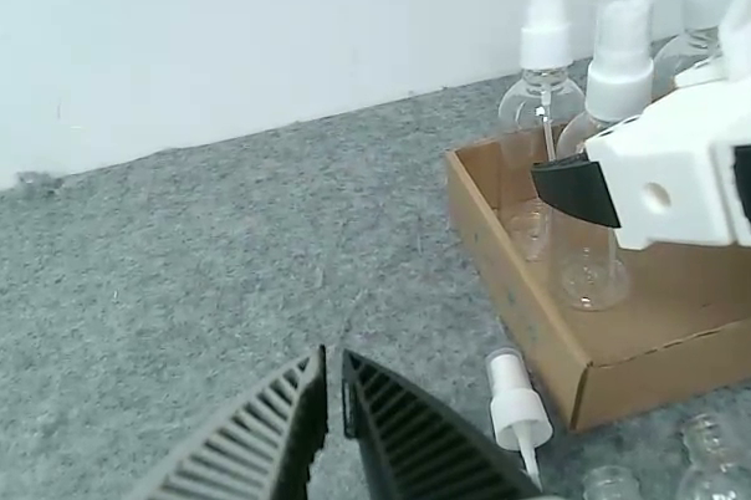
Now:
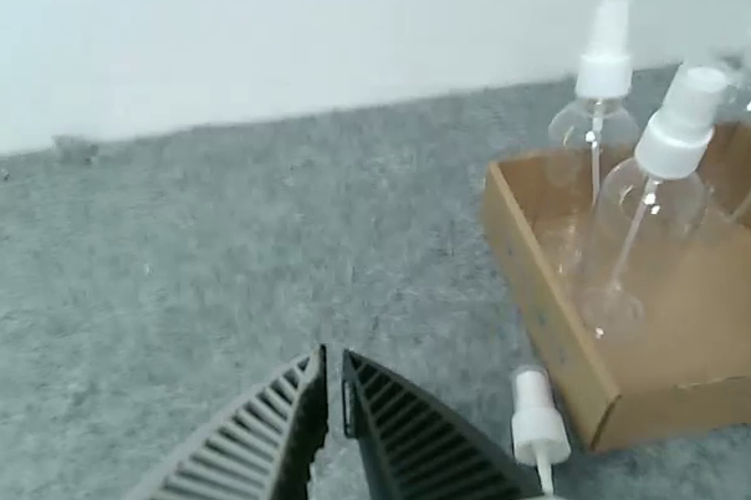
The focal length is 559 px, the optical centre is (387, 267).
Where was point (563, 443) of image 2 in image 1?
[544, 424]
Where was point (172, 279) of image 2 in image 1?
[140, 302]
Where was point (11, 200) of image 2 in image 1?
out of view
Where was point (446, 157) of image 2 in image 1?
[410, 156]
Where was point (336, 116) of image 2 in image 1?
[298, 128]
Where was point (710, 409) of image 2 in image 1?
[689, 374]
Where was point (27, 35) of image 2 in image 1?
out of view
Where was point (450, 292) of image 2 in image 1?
[422, 287]
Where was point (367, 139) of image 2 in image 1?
[330, 147]
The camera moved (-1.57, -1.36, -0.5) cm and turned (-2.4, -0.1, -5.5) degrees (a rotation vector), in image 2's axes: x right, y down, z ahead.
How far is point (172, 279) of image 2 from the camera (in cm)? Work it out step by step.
In image 1: (140, 302)
Lens distortion: small
Corrected for the turn = (140, 302) rotated by (2.4, 0.1, 5.5) degrees = (140, 255)
Disparity in x = 140 - 172 = -32 px
Pixels from centre = 140 - 387 = -247 px
Depth = (focal length * move right - pixels from centre * move ahead) / disparity = (559 * (-1.57) - (-247) * (-0.5)) / (-32) = (-877.63 - 123.5) / (-32) = -1001.13 / (-32) = 31.3 cm
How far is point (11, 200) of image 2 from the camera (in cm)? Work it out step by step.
In image 1: out of view, so can't triangulate
Depth by eye: about 37.1 cm
